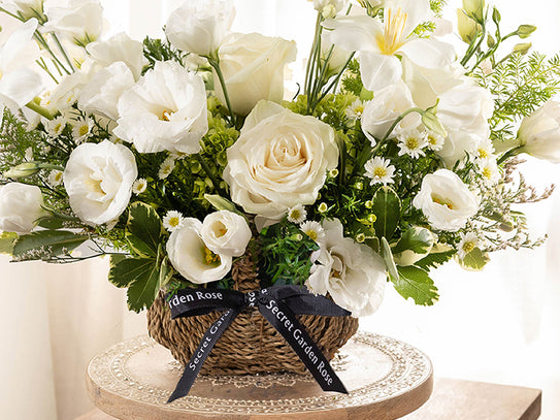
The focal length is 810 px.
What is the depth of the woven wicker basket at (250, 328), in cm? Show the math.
Opposite edges: (147, 320), (358, 321)
True size: about 21.6 cm
Apparent size = sqrt((358 - 147)^2 + (321 - 320)^2) = 211 px
Distance from the camera = focal length * true size / apparent size = 810 * 21.6 / 211 = 82.9 cm
